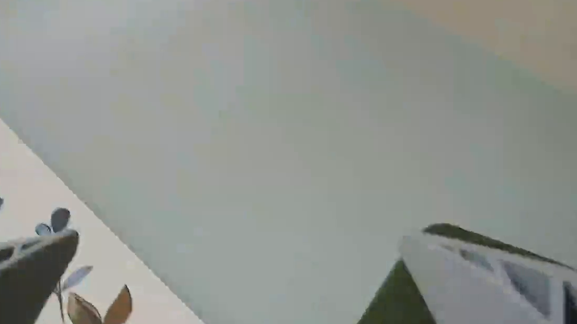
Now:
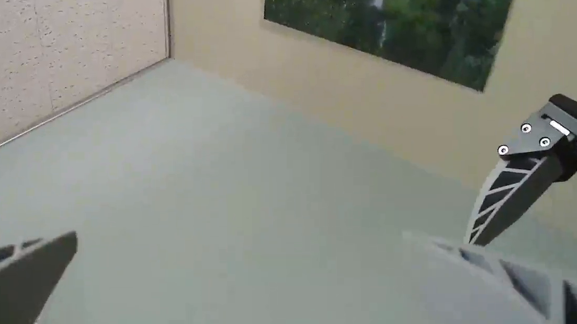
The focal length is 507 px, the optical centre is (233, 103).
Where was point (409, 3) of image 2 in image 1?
out of view
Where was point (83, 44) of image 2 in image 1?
out of view
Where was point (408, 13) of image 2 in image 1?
out of view
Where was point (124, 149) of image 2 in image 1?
out of view
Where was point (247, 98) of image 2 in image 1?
out of view
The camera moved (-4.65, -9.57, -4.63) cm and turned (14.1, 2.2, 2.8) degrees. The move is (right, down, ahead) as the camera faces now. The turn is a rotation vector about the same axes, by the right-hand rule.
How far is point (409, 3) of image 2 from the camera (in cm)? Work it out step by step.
Same point in image 1: out of view, so can't triangulate
Estimated depth ≈ 151.6 cm
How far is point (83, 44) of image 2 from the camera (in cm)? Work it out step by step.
Same point in image 1: out of view, so can't triangulate
Estimated depth ≈ 188.1 cm
